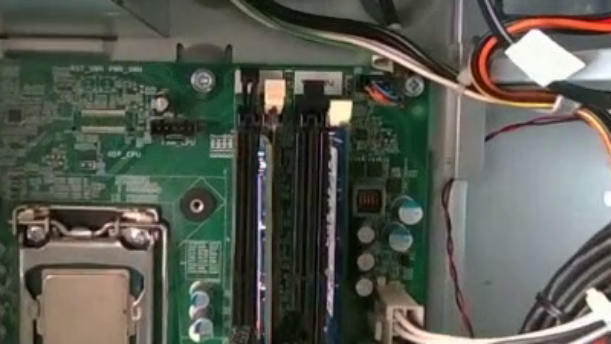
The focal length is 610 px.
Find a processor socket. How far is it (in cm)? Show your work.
Location: (84, 317)
Edges: (37, 316), (132, 316)
Size in the image = 132 - 37 = 95 px
Real size ≈ 3.3 cm
Depth = focal length * real size / size in the image = 610 * 3.3 / 95 = 21.2 cm
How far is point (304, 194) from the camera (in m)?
0.200
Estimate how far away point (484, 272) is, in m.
0.228
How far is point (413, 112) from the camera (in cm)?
21.1
